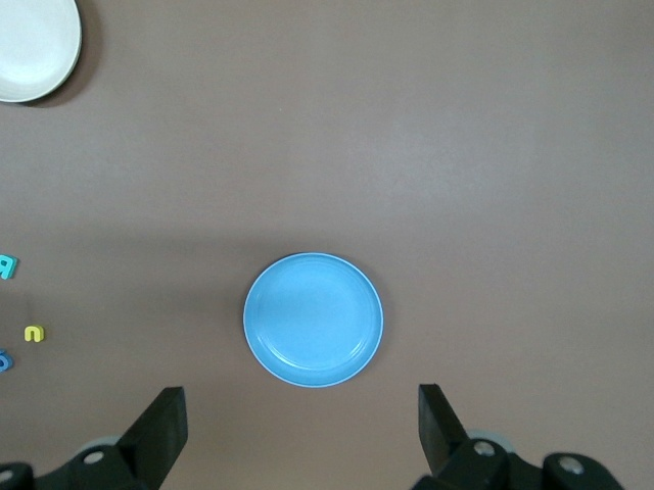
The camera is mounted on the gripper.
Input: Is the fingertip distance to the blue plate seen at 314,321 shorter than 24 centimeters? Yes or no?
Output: no
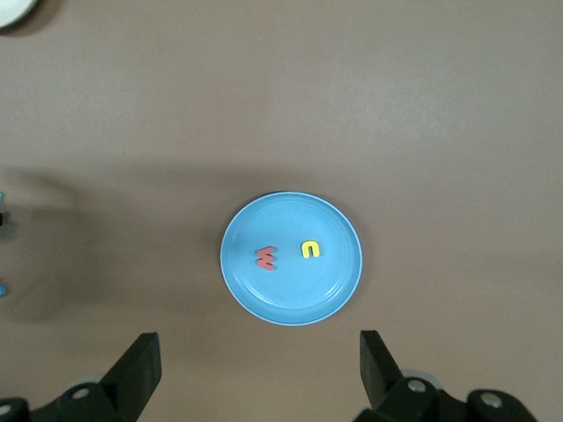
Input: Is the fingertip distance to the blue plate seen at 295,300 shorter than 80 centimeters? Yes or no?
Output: yes
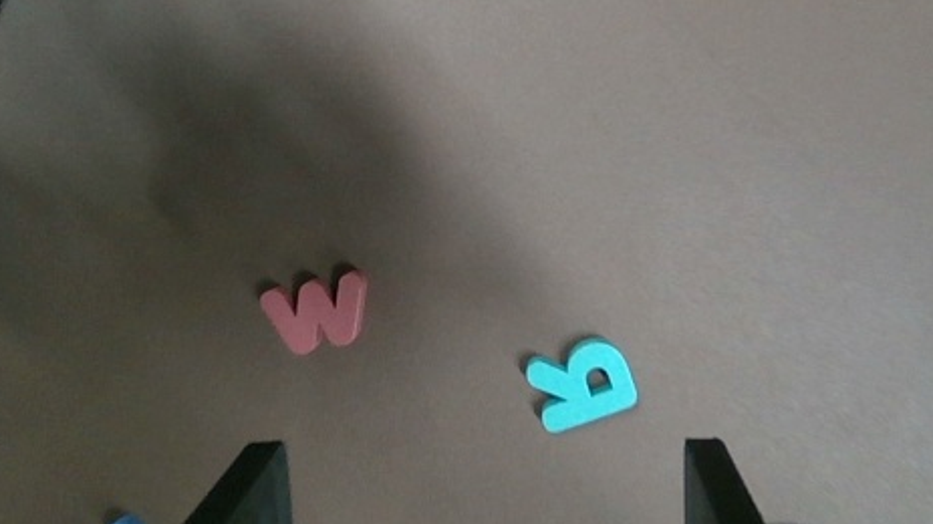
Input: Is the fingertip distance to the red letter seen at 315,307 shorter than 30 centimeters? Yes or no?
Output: yes
